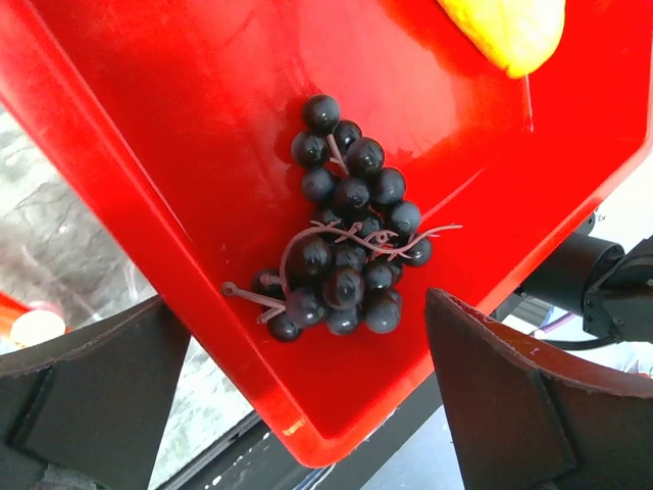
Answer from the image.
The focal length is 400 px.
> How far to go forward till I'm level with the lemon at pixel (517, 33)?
~147 mm
